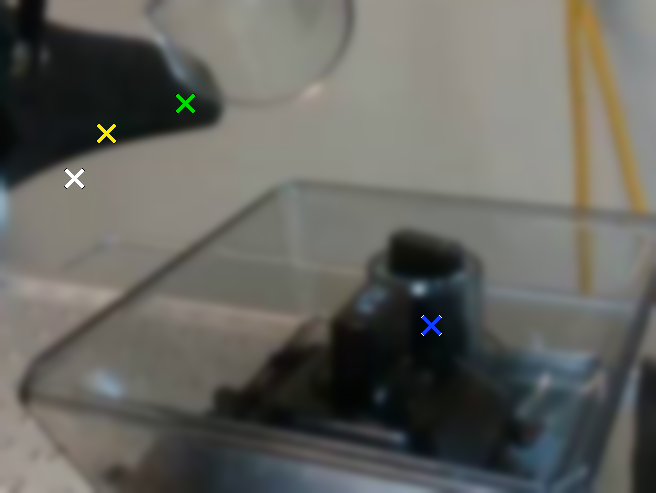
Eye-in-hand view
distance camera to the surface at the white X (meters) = 1.344
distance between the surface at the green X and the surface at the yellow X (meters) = 0.031
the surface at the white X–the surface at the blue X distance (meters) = 1.080
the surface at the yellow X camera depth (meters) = 0.290
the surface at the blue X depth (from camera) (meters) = 0.326
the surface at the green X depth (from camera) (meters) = 0.313
